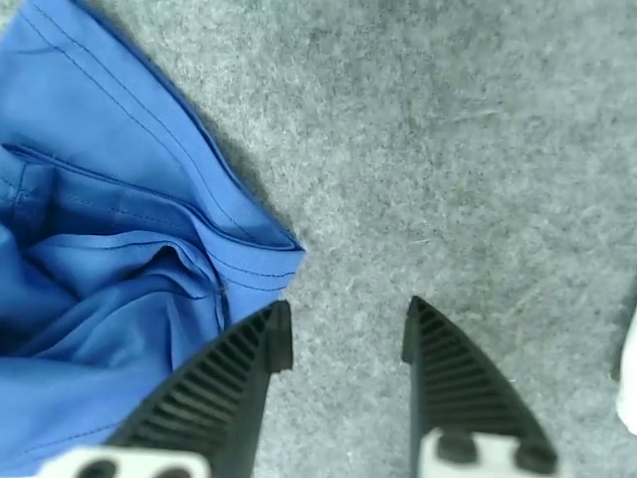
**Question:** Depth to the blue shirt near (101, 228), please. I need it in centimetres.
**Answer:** About 18.6 centimetres from the camera.

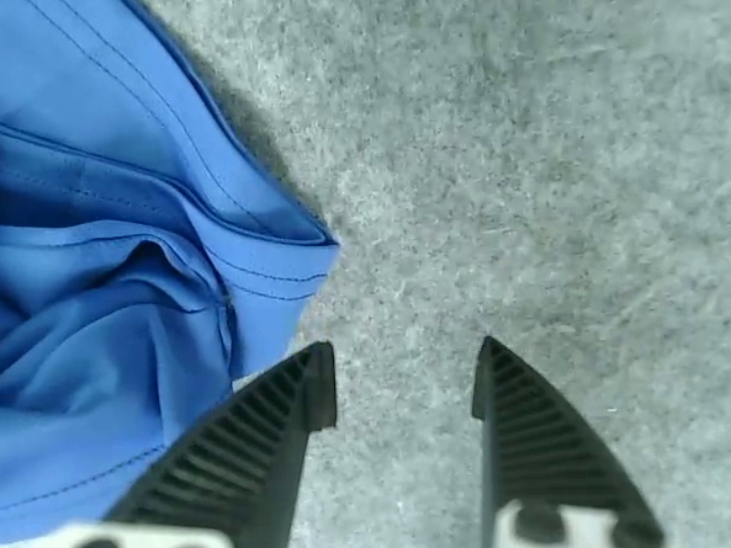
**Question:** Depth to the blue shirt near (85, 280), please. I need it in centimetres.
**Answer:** About 14.9 centimetres from the camera.

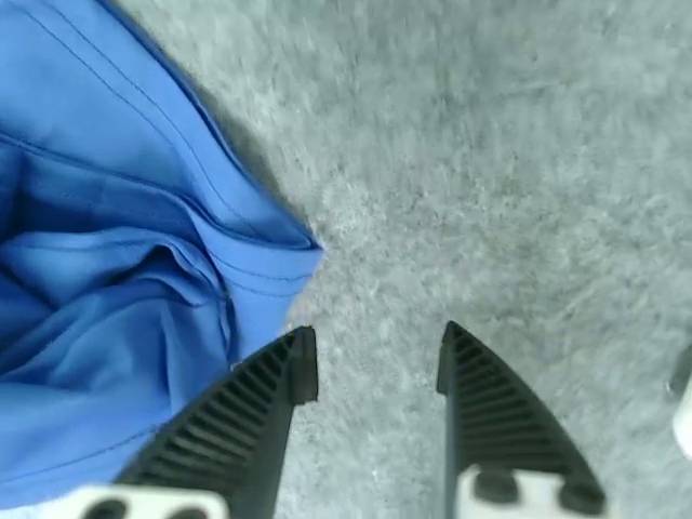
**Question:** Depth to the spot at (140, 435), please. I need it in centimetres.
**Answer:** About 15.6 centimetres from the camera.

